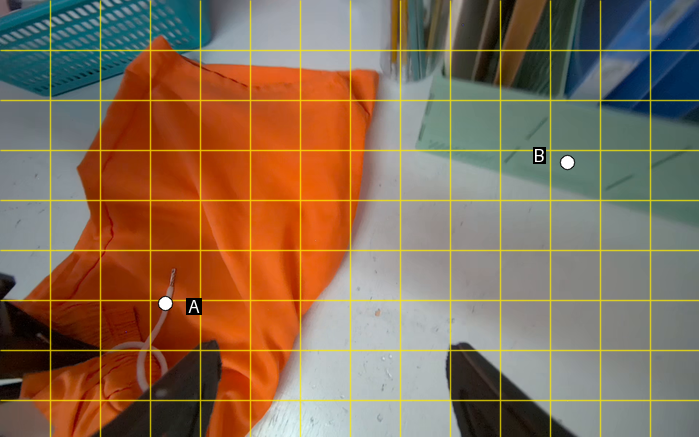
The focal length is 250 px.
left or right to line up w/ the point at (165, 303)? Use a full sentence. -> With respect to the fingers, the point at (165, 303) is located on the left.
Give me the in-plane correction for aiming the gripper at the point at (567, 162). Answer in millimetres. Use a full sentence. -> The horizontal and vertical correction to target the point at (567, 162) is 185 mm right and 37 mm up.
